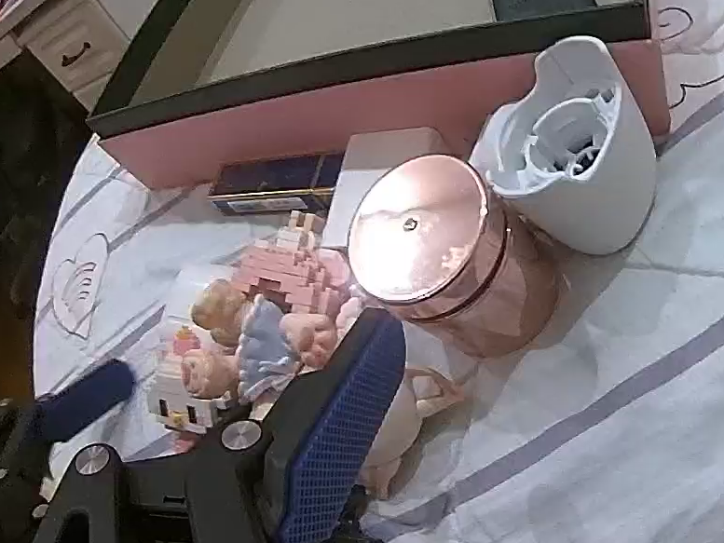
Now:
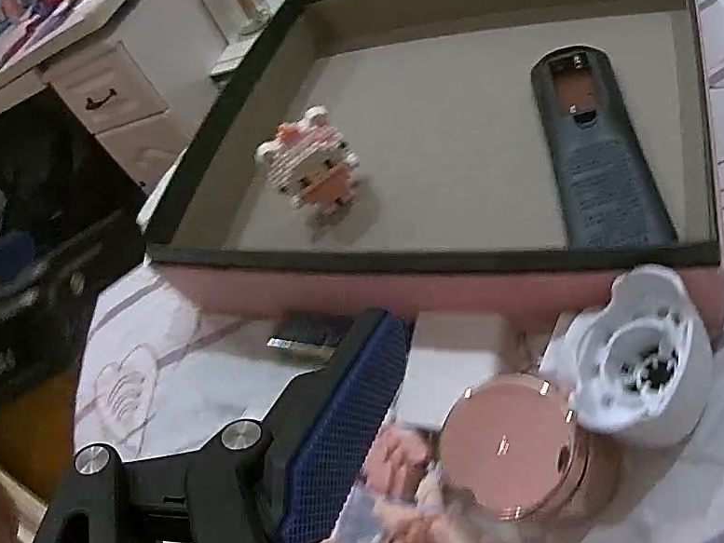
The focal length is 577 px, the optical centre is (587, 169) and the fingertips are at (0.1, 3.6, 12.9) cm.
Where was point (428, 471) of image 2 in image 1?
[351, 293]
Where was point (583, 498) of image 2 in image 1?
[517, 315]
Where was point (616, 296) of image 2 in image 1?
[541, 76]
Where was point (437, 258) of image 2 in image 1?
[365, 54]
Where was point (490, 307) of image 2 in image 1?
[420, 117]
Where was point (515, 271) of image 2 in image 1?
[442, 64]
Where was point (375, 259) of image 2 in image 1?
[306, 69]
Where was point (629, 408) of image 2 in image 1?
[555, 186]
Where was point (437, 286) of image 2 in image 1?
[368, 95]
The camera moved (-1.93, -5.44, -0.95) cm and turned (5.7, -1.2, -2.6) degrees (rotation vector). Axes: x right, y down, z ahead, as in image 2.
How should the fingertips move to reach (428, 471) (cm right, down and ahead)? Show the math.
In image 1: (351, 293)
Lens distortion: too large to triangulate
Depth ≈ 18.4 cm
Right of the camera ≈ -5.8 cm
Down from the camera ≈ 11.0 cm
From the fingertips = (right, down, depth) - fingertips = (-5.8, 11.0, 18.4) - (0.1, 3.6, 12.9) = (-5.9, 7.4, 5.5) cm
If I closed now, would that point be between the fingertips? no
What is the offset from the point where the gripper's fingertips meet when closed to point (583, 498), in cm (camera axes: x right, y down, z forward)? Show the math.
In image 1: (517, 315)
Lens distortion: too large to triangulate
Depth ≈ 15.9 cm
Right of the camera ≈ -0.1 cm
Down from the camera ≈ 10.3 cm
From the fingertips = (right, down, depth) - fingertips = (-0.1, 10.3, 15.9) - (0.1, 3.6, 12.9) = (-0.2, 6.7, 3.0) cm
If I closed now, would that point be between the fingertips? no
